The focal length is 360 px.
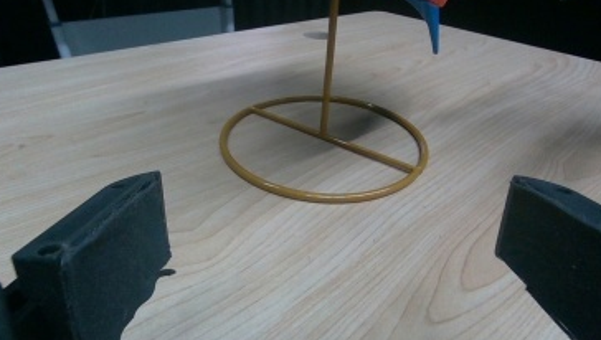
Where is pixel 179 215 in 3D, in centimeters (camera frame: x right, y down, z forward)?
(-7.0, 2.6, 20.6)

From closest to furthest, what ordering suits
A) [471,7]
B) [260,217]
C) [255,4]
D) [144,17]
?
[260,217] → [471,7] → [144,17] → [255,4]

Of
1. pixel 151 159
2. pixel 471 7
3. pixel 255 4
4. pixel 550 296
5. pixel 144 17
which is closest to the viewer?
pixel 550 296

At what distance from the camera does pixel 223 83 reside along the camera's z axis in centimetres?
37.8

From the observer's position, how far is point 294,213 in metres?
0.211

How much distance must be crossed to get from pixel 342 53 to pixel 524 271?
0.441 m

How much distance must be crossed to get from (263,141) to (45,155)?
0.155m

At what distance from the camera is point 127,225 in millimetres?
76

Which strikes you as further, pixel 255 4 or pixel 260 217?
pixel 255 4

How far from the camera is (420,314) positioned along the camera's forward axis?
0.158 meters

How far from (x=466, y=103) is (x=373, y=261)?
0.250 metres

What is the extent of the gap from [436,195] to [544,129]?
0.166 m

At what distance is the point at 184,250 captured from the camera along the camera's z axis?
7.24 inches

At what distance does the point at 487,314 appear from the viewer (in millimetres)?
159

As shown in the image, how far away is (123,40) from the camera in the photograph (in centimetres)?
157.6

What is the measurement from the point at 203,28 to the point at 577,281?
6.327 feet

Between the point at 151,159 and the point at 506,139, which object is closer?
the point at 151,159

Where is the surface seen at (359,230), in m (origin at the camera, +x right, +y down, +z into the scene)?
(0.033, 0.034, 0.202)

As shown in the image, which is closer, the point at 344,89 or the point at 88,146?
the point at 88,146

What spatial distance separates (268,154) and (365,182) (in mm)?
74

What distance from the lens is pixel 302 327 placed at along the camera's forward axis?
150mm

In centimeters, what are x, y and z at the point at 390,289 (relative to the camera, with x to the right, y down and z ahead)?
(4.3, 5.7, 16.9)

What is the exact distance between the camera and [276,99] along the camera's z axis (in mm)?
337
